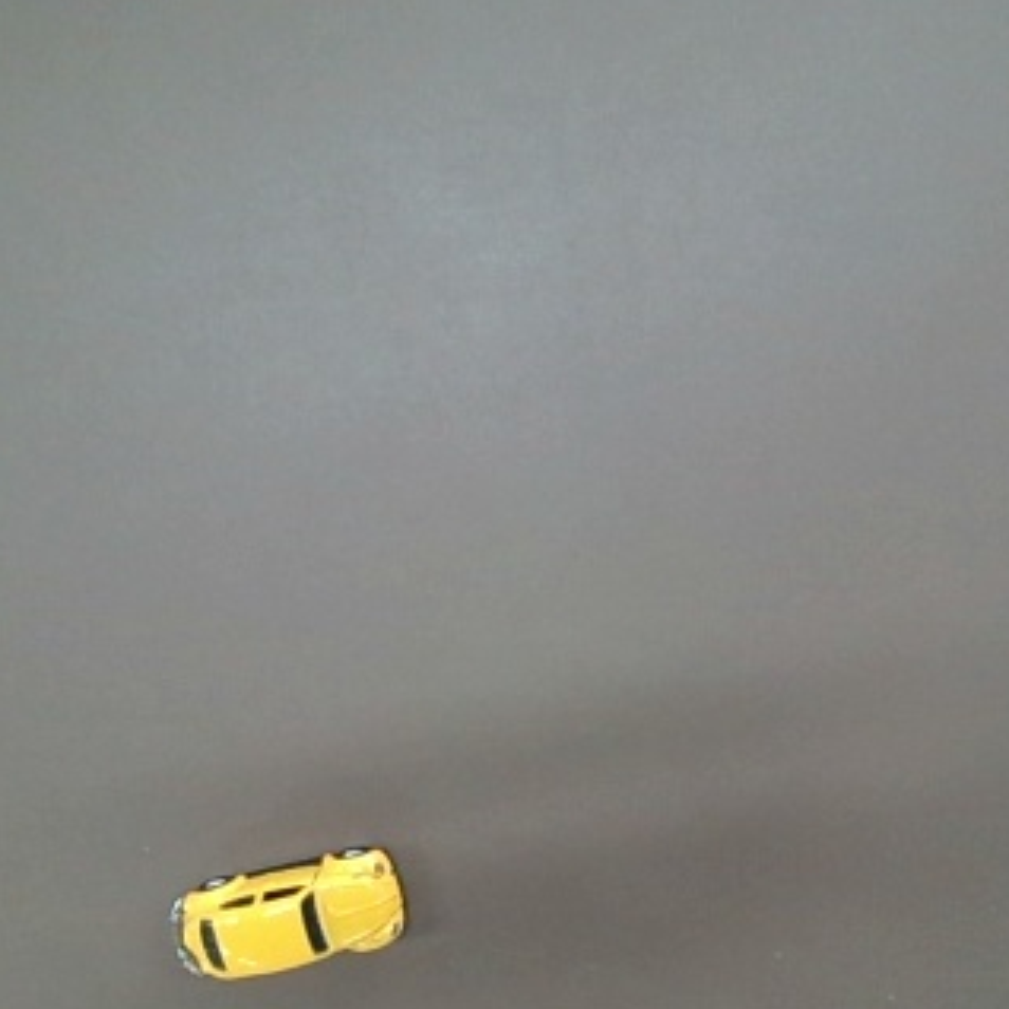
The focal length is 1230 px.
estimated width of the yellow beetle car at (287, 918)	0.047 m.
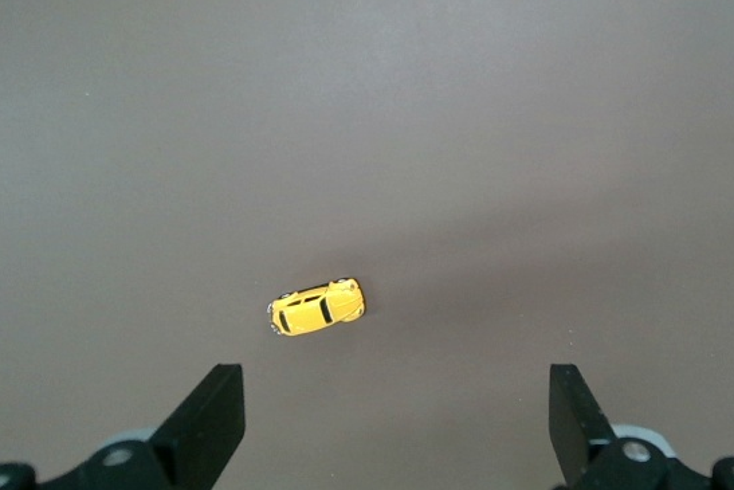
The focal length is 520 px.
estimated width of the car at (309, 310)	0.047 m.
